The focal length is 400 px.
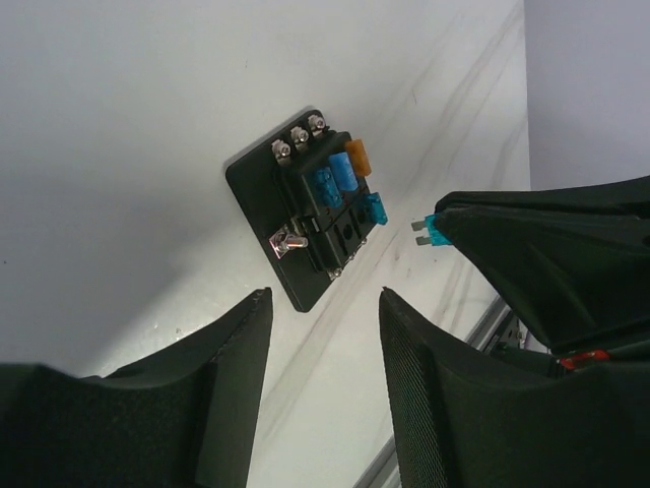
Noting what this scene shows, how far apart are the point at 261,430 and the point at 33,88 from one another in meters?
0.17

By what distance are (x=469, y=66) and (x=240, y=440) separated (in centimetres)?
38.8

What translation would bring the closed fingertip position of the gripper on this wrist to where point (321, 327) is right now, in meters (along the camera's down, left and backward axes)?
(0.029, -0.004, -0.077)

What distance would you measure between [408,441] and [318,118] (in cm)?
15.6

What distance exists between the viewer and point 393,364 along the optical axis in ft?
0.38

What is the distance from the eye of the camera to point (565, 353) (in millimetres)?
177

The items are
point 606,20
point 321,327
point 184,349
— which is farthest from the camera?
point 606,20

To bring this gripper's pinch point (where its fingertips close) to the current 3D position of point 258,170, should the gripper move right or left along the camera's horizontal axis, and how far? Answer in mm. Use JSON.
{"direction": "left", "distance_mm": 24}

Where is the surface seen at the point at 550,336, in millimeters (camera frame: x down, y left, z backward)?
(41, -101, -177)

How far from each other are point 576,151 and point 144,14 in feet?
1.89

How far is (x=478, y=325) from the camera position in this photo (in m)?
0.45

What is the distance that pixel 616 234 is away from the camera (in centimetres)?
14.8

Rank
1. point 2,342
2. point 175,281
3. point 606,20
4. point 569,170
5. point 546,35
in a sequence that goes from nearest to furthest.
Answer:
point 2,342 < point 175,281 < point 606,20 < point 546,35 < point 569,170

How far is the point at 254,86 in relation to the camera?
180mm

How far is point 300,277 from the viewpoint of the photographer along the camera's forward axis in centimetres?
20.3

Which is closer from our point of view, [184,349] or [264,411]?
[184,349]

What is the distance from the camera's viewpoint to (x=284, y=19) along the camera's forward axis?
0.19m

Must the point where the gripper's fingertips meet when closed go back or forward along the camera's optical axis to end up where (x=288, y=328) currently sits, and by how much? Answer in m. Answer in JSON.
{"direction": "forward", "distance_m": 0.056}

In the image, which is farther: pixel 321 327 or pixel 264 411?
pixel 321 327

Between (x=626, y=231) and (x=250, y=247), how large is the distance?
0.15 meters

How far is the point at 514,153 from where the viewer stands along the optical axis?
0.51m

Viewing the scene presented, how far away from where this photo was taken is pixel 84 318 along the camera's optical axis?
0.428 ft

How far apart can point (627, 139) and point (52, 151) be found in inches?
24.23

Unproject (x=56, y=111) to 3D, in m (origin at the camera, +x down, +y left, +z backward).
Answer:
(-0.041, 0.083, -0.121)

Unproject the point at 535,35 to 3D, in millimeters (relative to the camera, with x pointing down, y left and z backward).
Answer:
(-275, -275, -514)

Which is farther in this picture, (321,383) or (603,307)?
(321,383)

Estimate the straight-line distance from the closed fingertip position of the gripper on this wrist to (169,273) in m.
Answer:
0.06
